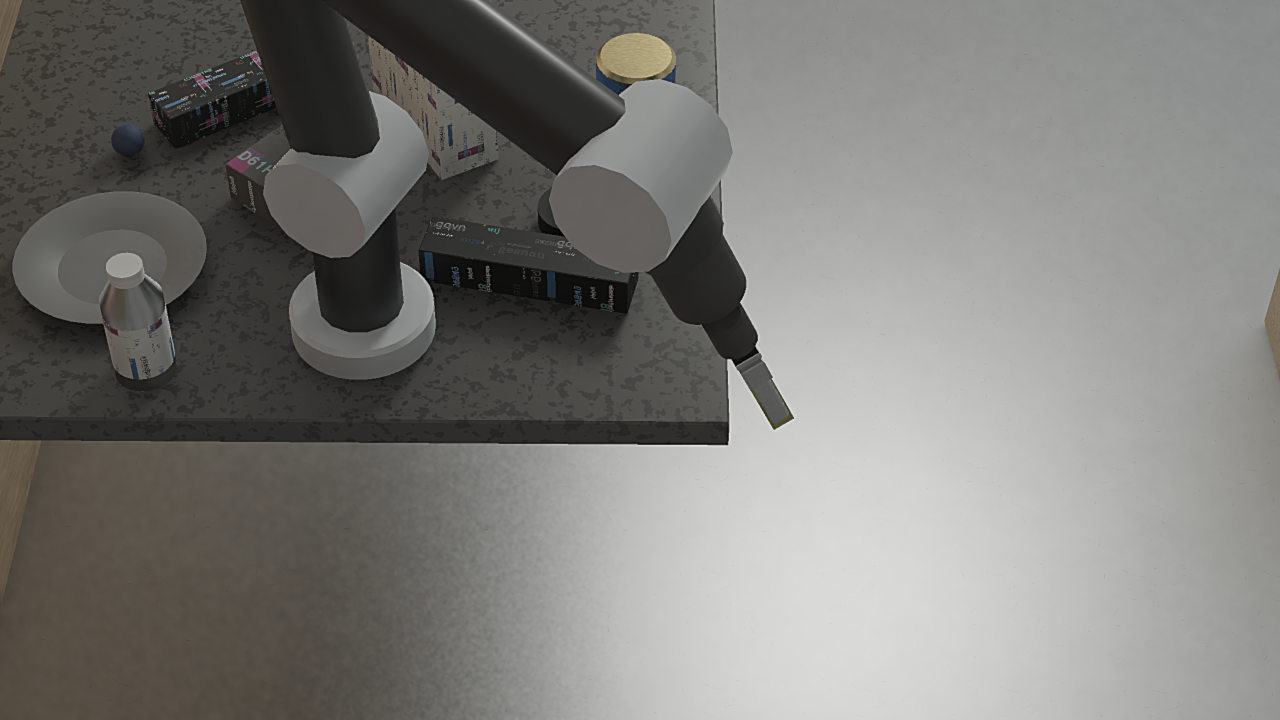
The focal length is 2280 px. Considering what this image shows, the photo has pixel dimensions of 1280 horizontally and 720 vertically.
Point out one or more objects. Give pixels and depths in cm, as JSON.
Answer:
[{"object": "box", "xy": [520, 265], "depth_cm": 201.3}, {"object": "ball", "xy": [127, 140], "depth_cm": 214.5}]

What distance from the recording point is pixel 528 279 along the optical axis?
2.022 metres

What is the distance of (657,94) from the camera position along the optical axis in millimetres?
1624

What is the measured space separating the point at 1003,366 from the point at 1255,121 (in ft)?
2.188

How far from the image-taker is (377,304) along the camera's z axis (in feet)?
6.373

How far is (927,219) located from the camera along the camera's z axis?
10.632 ft

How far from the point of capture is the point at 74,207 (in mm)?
2094

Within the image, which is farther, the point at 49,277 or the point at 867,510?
the point at 867,510

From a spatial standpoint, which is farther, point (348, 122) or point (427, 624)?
point (427, 624)

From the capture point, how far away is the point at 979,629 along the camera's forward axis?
8.987 ft

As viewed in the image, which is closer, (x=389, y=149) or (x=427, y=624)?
(x=389, y=149)

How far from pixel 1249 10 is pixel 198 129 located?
1.998 m

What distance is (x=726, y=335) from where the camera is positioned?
5.599 feet

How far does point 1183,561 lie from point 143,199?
139.3cm

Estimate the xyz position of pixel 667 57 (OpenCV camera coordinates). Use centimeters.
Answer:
(2.5, -27.9, 210.4)

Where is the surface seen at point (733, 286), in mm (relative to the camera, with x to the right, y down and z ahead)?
(70, -55, 1702)

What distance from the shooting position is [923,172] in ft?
10.860

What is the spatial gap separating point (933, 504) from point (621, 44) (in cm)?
97.4
